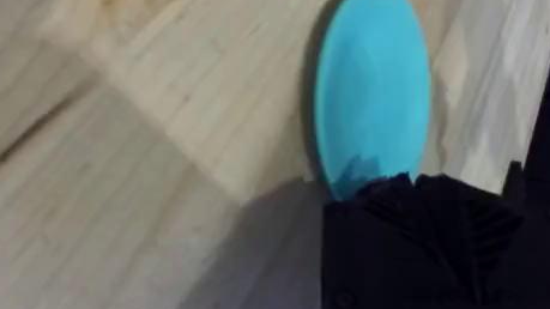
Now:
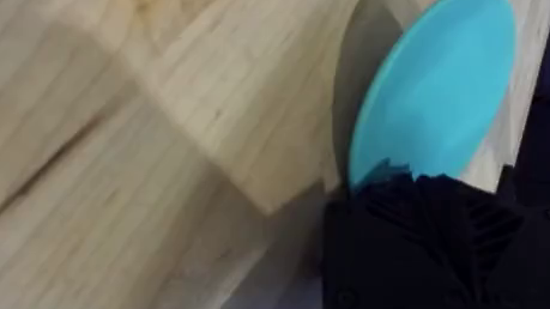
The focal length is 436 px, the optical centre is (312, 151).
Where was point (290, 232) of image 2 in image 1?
[268, 213]
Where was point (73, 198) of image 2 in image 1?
[48, 167]
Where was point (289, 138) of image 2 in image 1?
[262, 123]
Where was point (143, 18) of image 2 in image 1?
[109, 12]
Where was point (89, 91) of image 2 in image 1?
[60, 75]
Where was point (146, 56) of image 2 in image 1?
[113, 45]
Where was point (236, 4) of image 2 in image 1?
out of view
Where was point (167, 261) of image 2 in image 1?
[141, 230]
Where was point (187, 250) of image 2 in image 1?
[161, 222]
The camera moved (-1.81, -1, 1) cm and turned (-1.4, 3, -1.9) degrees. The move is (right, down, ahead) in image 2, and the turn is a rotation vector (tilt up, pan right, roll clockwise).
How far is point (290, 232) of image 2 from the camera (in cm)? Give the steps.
Match in image 1: (268, 213)
Lens distortion: small
With the camera's turn undone = (268, 213) rotated by (1.4, -3, 1.9) degrees = (243, 201)
Disparity in x = 243 - 290 = -47 px
Pixels from centre = 243 - 312 = -69 px
Depth = (focal length × move right - pixels from centre × move ahead) / disparity = (436 × (-1.81) - (-69) × 1) / (-47) = (-789.16 - (-69)) / (-47) = -720.16 / (-47) = 15.3 cm
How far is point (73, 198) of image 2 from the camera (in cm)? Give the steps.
Match in image 1: (48, 167)
Lens distortion: small
With the camera's turn undone = (48, 167) rotated by (1.4, -3, 1.9) degrees = (16, 147)
Disparity in x = 16 - 73 = -57 px
Pixels from centre = 16 - 312 = -296 px
Depth = (focal length × move right - pixels from centre × move ahead) / disparity = (436 × (-1.81) - (-296) × 1) / (-57) = (-789.16 - (-296)) / (-57) = -493.16 / (-57) = 8.7 cm
